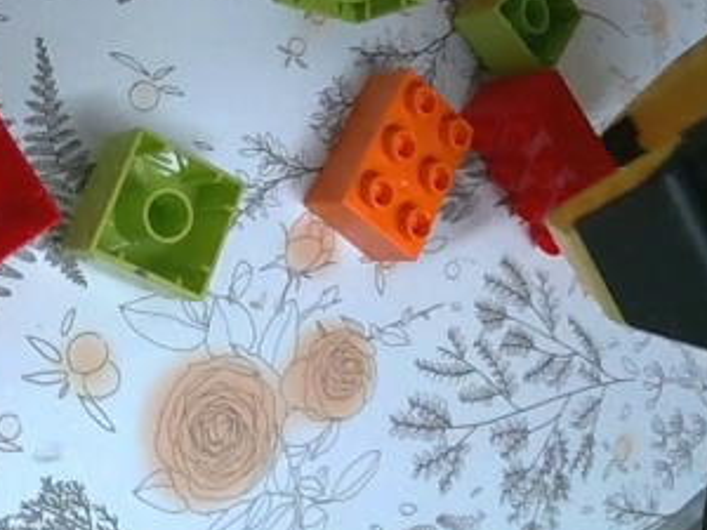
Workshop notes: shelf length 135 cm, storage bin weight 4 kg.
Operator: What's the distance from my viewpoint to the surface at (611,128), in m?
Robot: 0.314 metres
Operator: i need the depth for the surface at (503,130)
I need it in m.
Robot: 0.296 metres
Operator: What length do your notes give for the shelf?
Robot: The notes give the shelf's length as 135 cm.
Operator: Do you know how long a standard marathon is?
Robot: About 42.2 kilometres
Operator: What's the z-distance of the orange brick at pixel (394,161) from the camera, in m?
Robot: 0.261 metres
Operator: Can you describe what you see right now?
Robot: I see red, green and orange toy building bricks scattered on a white surface printed with flowers and leaves, with part of a black and yellow gripper at the right edge.
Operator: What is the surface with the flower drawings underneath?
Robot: The surface with the flower drawings is under several toy building bricks.
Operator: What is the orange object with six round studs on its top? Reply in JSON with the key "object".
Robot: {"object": "toy building brick"}
